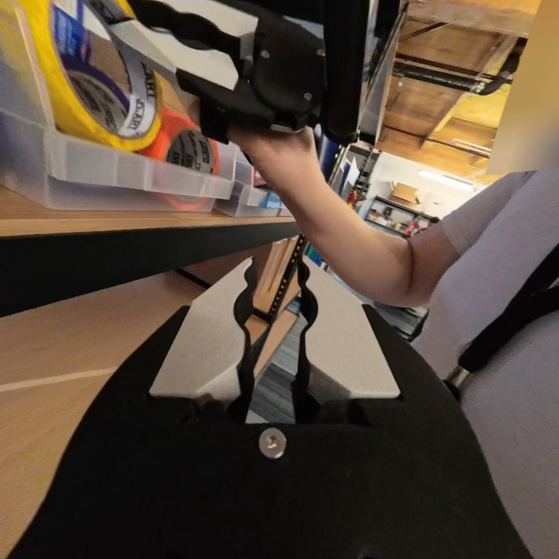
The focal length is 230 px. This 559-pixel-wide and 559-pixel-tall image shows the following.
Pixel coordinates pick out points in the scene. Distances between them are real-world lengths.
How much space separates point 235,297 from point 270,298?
3.802ft

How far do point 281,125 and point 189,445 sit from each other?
197 millimetres

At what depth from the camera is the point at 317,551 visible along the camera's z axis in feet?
0.123

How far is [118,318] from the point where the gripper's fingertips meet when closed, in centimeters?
85.5

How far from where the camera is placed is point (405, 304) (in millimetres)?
375

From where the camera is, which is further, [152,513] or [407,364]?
[407,364]

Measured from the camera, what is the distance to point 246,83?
0.165 meters

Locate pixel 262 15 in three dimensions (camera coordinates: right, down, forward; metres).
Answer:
(-0.013, -0.196, 0.174)

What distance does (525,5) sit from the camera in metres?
1.678

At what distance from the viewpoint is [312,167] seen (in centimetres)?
23.0

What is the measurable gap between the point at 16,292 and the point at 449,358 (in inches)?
13.26

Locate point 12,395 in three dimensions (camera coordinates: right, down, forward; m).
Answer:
(-0.568, 0.246, 0.498)

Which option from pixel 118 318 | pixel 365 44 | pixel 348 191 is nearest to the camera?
pixel 365 44

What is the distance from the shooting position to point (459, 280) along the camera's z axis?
0.801ft

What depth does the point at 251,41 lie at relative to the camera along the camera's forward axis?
176 millimetres

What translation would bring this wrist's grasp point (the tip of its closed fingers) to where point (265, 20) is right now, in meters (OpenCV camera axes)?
(-0.009, -0.178, 0.021)

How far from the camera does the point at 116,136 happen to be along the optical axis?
177 mm

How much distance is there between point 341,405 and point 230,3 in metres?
0.262

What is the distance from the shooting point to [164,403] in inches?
2.44

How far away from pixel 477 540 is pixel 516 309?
200mm

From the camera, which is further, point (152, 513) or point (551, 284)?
point (551, 284)

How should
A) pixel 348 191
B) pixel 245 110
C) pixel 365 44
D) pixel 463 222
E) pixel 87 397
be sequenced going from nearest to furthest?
pixel 365 44 < pixel 245 110 < pixel 463 222 < pixel 87 397 < pixel 348 191

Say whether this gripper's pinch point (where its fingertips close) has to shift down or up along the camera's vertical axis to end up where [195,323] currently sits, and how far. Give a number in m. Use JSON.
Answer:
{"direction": "down", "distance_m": 0.031}

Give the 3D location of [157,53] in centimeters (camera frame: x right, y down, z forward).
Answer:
(-8.3, -15.4, 16.0)

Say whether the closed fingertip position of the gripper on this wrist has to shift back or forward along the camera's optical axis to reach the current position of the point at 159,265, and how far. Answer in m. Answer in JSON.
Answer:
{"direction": "forward", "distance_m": 0.099}

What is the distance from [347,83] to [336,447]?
190 millimetres

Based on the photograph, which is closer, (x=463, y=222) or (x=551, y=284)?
(x=551, y=284)
